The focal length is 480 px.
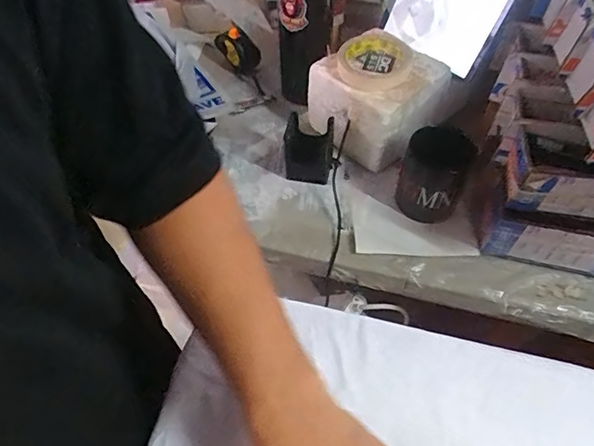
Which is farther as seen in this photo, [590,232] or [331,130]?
[331,130]

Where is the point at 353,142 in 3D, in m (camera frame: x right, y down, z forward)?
(0.079, -0.112, 0.672)

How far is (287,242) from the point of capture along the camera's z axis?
61.0 centimetres

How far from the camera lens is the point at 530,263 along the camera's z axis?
59.0 centimetres

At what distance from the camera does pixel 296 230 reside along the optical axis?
619 millimetres

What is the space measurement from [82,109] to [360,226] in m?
0.830

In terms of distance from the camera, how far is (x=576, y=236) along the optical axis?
53.8 centimetres

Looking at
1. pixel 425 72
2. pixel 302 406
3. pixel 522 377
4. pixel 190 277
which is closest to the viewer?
pixel 302 406

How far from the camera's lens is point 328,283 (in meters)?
0.629

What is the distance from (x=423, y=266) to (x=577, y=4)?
329mm

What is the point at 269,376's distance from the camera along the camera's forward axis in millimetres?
307

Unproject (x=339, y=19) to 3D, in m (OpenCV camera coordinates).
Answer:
(0.068, -0.328, 0.776)

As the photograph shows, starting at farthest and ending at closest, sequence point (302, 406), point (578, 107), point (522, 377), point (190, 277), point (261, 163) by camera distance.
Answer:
point (261, 163)
point (578, 107)
point (522, 377)
point (190, 277)
point (302, 406)

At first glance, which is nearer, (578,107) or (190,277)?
(190,277)

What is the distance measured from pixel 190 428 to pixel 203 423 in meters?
0.011

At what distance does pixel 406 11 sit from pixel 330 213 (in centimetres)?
31.3

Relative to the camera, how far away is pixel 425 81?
624 millimetres

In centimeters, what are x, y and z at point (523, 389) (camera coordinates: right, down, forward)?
(17.5, 12.8, 37.4)

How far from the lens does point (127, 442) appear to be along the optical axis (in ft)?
1.287

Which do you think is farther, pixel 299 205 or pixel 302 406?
pixel 299 205

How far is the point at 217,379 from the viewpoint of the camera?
15.21 inches

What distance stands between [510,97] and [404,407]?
391mm

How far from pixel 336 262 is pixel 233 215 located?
0.916ft
